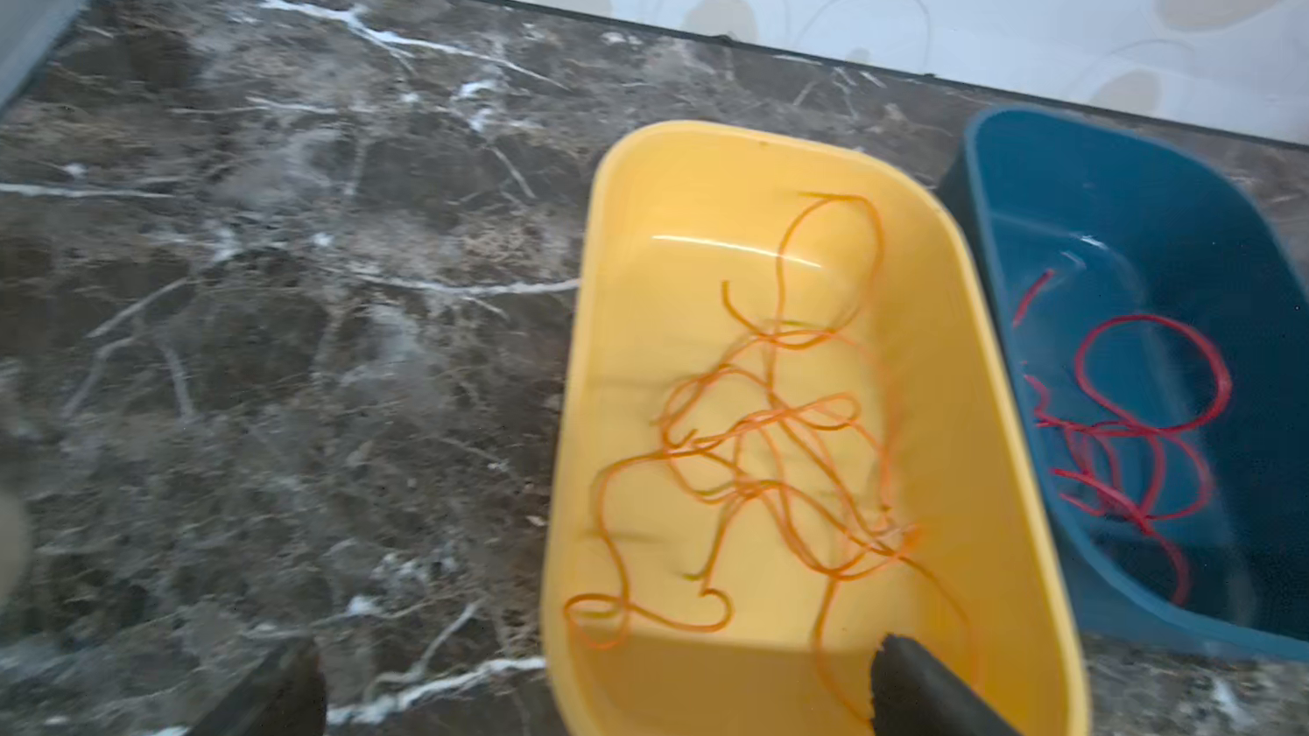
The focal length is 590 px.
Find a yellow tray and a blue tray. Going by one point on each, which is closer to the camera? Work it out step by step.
Yellow tray: at (708, 724), depth ~ 21.0 cm
Blue tray: at (1205, 276), depth ~ 31.4 cm
Comparison: 21.0 < 31.4
Answer: yellow tray
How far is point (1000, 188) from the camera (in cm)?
34.4
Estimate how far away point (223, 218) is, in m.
0.287
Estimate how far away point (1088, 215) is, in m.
0.346
